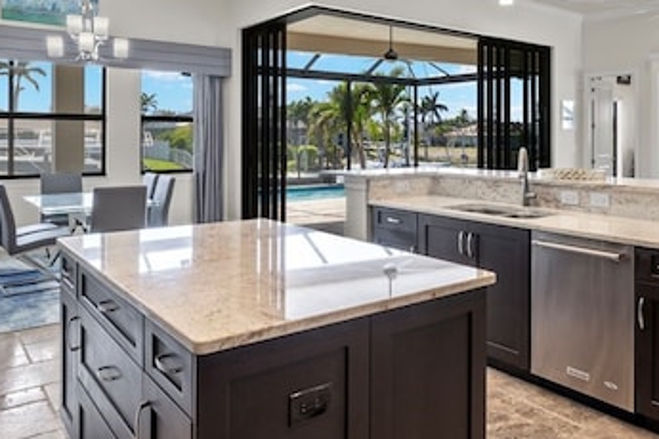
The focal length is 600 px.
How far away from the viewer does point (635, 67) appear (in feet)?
25.5

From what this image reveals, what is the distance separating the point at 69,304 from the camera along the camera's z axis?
2563 mm

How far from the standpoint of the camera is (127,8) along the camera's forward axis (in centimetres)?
687

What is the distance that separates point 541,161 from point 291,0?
4184mm

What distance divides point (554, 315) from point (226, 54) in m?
5.50

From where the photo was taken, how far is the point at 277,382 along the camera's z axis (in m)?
1.51

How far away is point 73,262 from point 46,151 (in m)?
5.83

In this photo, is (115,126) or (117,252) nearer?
(117,252)

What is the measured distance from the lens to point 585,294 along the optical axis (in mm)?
2704

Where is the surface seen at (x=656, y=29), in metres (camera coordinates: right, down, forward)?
(4.57, -2.65, 7.48)

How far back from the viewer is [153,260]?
221 centimetres

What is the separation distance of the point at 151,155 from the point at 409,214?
531cm

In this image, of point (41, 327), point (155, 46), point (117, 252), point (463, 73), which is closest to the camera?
point (117, 252)

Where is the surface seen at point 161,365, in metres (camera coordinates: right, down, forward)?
(-0.39, 0.35, 1.61)

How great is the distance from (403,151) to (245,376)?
414 inches

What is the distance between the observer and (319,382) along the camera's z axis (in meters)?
1.57

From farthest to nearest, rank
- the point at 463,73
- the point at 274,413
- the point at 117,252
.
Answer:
1. the point at 463,73
2. the point at 117,252
3. the point at 274,413

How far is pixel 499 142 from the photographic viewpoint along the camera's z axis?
7.72 metres

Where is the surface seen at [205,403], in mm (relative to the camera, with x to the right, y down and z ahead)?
(-254, 390, 1421)

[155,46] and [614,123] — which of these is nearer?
[155,46]

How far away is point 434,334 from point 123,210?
384 centimetres

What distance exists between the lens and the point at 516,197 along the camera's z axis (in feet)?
12.3

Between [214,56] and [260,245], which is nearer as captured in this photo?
[260,245]
